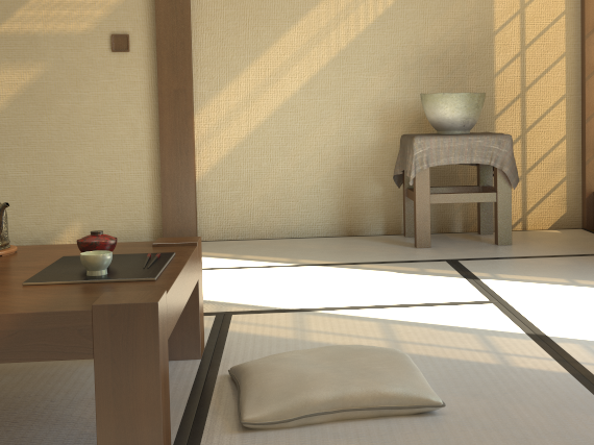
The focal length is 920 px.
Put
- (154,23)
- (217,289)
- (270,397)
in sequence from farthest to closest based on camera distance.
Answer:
(154,23) → (217,289) → (270,397)

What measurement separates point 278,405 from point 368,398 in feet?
0.69

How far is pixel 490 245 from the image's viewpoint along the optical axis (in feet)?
16.0

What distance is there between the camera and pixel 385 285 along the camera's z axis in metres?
3.87

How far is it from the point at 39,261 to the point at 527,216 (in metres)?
3.60

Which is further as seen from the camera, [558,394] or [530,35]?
[530,35]

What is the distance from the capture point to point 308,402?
2.18 m

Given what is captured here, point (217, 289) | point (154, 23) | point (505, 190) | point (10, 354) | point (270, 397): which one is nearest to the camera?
point (10, 354)

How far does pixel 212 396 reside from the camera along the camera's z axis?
244cm

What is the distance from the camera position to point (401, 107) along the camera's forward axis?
17.8ft

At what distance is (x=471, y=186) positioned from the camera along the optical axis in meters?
5.28

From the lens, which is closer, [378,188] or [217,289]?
[217,289]

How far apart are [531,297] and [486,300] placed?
0.61 ft

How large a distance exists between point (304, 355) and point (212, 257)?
2.32 metres

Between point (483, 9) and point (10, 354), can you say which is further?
point (483, 9)

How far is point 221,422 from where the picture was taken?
223 centimetres

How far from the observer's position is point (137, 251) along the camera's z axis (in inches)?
106

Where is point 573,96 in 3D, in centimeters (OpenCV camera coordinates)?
(167, -76, 542)

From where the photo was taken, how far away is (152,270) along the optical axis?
2311 mm

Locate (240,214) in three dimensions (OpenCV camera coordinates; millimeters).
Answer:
(-328, -51, 5474)

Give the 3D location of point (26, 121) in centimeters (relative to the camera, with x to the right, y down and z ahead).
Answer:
(-153, -58, 540)

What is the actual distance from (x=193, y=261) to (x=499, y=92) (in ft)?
10.8

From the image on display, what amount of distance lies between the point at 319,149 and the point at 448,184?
0.80 meters
